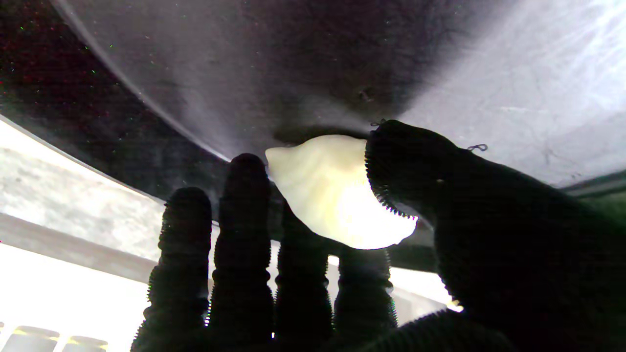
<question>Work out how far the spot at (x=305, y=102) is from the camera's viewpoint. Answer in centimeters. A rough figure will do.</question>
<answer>9 cm.</answer>
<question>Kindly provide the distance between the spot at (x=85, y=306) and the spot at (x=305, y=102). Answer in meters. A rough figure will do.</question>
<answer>Estimated: 0.29 m.</answer>
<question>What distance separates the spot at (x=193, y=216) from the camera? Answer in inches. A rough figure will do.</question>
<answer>Looks like 4 in.</answer>
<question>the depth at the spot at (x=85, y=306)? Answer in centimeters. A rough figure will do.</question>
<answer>Close to 24 cm.</answer>
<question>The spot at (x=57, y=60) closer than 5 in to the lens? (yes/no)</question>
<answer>yes</answer>
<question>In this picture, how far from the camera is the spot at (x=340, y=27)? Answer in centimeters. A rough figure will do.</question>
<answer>It's roughly 7 cm from the lens.</answer>
